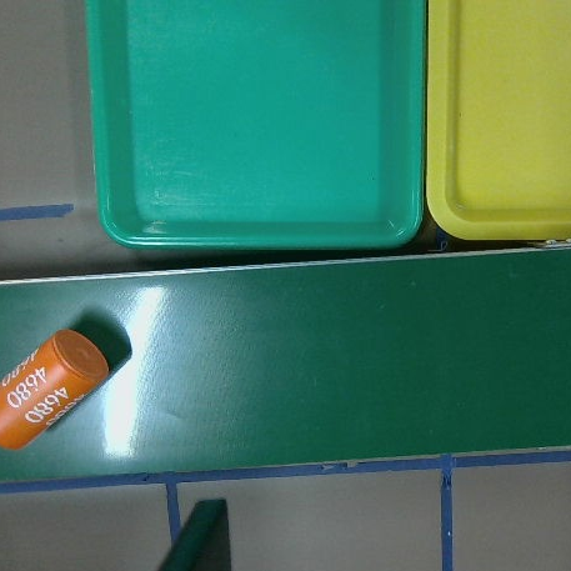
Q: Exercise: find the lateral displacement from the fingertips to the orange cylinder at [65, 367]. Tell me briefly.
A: About 214 mm left.
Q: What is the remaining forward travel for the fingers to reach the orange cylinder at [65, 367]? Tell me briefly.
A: Approx. 239 mm.
